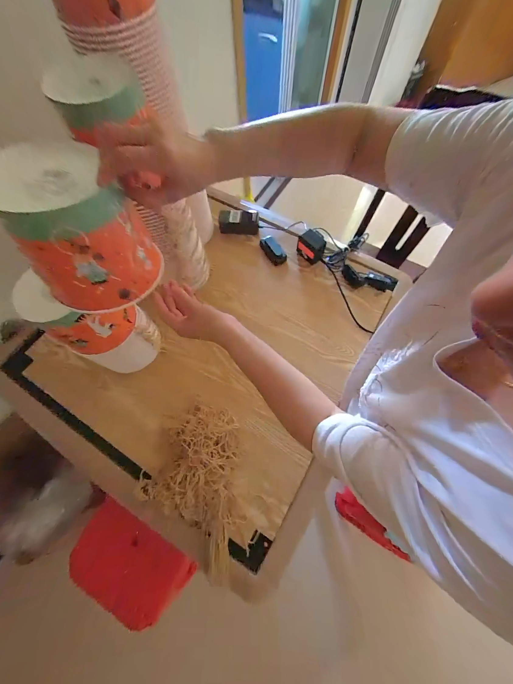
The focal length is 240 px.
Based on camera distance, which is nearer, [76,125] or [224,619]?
[76,125]

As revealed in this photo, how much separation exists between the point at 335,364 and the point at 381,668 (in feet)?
1.78

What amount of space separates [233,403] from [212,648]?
16.36 inches

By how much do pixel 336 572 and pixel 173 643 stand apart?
0.36 meters

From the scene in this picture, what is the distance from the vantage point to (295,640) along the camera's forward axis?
1.405ft

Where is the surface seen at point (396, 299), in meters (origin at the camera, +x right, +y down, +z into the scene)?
(0.437, -0.132, 0.739)

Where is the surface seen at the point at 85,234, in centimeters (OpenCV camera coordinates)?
(-17.7, -11.2, 24.5)

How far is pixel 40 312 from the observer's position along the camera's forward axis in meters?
0.39

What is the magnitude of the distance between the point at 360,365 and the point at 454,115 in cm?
34.8

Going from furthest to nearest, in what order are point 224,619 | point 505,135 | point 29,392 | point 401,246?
point 401,246, point 29,392, point 224,619, point 505,135

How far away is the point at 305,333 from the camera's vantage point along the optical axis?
0.67 meters

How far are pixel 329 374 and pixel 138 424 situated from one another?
503 millimetres

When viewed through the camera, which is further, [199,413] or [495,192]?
[199,413]

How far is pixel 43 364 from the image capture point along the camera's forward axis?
63.3 cm

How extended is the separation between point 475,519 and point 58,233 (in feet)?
1.37

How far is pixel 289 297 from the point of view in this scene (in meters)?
0.71

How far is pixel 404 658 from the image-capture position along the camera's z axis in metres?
0.41

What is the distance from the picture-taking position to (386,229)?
1178mm

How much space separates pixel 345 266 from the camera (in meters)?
0.72

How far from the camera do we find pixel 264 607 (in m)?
0.48

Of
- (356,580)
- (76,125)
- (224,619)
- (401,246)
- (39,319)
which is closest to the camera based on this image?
(76,125)

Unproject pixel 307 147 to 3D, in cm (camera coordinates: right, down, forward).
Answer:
(6.8, -26.2, 31.7)

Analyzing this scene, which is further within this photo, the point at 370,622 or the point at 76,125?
the point at 370,622
